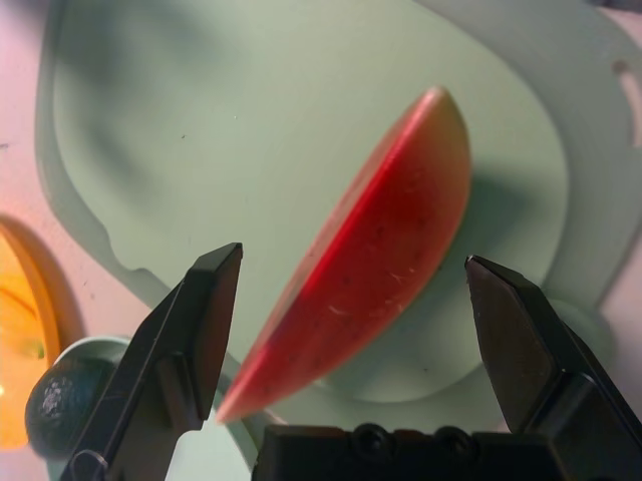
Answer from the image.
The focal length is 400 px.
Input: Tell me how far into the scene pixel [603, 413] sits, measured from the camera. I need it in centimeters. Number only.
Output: 7.2
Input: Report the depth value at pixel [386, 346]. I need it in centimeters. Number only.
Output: 18.4
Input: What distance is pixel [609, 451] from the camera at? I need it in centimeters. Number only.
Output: 7.2
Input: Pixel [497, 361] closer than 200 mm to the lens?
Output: Yes
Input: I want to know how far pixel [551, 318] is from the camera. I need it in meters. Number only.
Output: 0.091
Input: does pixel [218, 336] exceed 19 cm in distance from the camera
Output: No
